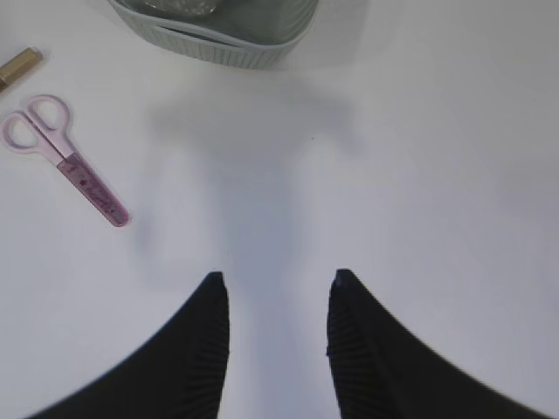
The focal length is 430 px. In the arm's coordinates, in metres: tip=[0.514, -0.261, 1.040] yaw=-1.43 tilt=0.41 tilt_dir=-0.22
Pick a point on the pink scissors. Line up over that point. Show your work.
Pink scissors: at (53, 144)
Spot straight below the gripper: (227, 209)
Error right in the picture: about -0.137 m
Error up in the picture: about 0.055 m
Picture right, in the arm's axes = (cos(yaw), sin(yaw)) = (cos(-1.43), sin(-1.43)) = (0.140, -0.990)
Picture up, in the arm's axes = (-sin(yaw), cos(yaw)) = (0.990, 0.140)
Move = error right * picture right + error up * picture up = -0.137 * (0.140, -0.990) + 0.055 * (0.990, 0.140) = (0.035, 0.143) m
New position = tip + move = (0.514, -0.261) + (0.035, 0.143) = (0.549, -0.118) m
Length of the move = sqrt(0.035^2 + 0.143^2) = 0.147 m
Lined up before the move (within 0.02 m)? 0.147 >= 0.02, so no
